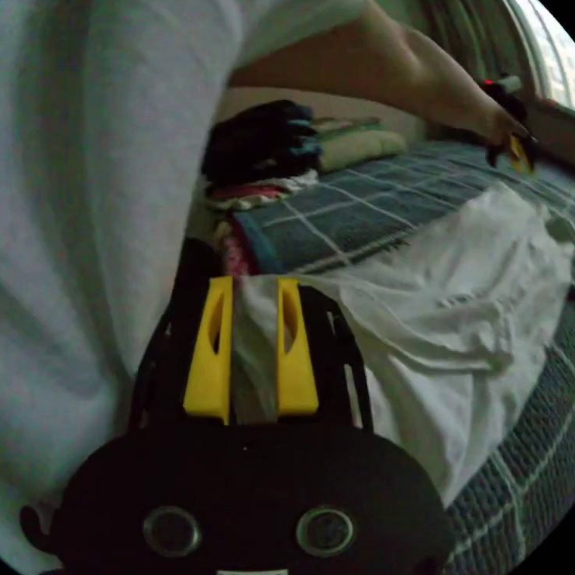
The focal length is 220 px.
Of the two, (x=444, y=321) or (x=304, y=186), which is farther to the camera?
(x=304, y=186)

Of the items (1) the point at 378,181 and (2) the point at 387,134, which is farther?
(2) the point at 387,134

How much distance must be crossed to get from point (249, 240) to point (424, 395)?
1.574 feet

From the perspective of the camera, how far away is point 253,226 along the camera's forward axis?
0.596 meters

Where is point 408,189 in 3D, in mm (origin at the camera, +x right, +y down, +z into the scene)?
(416, -323, 632)

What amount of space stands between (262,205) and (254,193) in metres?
0.059

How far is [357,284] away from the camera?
0.332 m

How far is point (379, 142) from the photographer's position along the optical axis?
3.160 feet

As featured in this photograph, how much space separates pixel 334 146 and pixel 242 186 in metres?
0.516

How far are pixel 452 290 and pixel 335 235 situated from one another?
0.270m

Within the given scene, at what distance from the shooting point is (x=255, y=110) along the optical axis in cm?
59.8

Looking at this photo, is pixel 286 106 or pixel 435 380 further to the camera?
pixel 286 106

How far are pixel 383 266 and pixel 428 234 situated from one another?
16.4 centimetres

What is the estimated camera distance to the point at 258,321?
29.7 cm

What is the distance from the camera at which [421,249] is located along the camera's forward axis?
0.375m

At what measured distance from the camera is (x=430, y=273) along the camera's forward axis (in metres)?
0.325

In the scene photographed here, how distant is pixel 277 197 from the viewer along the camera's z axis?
0.716 m

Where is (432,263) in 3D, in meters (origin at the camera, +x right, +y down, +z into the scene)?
(0.258, -0.040, 0.342)

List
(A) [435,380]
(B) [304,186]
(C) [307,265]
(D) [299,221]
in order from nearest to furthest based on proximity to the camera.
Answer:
1. (A) [435,380]
2. (C) [307,265]
3. (D) [299,221]
4. (B) [304,186]

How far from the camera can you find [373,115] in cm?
135.3

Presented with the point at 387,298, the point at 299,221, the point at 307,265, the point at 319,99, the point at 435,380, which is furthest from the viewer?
the point at 319,99

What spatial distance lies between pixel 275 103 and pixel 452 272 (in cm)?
72.7

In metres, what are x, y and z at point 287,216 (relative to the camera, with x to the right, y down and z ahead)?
(0.001, -0.203, 0.602)
